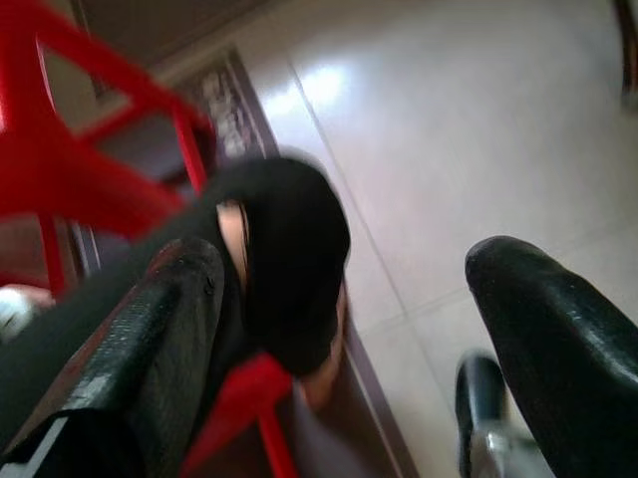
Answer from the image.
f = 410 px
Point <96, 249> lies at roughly 84 centimetres from the camera.
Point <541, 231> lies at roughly 67 centimetres from the camera.
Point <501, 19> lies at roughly 83 centimetres from the camera.
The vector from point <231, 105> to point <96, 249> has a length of 42 centimetres.
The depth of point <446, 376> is 64 centimetres.
